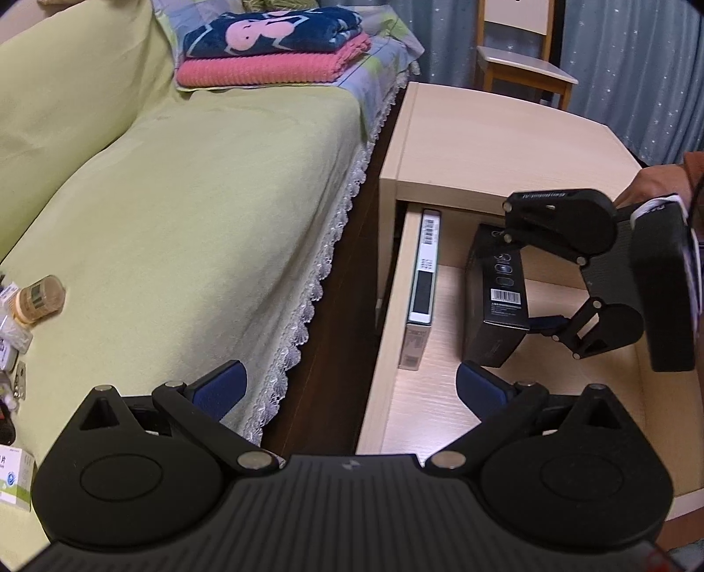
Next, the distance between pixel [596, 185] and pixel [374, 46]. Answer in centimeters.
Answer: Around 115.0cm, point to point.
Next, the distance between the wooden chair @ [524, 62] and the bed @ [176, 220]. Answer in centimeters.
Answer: Around 138.9cm, point to point.
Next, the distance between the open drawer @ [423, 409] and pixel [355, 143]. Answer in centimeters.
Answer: Around 68.4cm, point to point.
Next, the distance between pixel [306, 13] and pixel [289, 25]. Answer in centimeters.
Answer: Around 12.2cm, point to point.
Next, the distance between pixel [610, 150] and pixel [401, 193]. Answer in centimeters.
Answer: Around 38.0cm, point to point.
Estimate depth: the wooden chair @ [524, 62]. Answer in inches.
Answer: Its depth is about 38.7in.
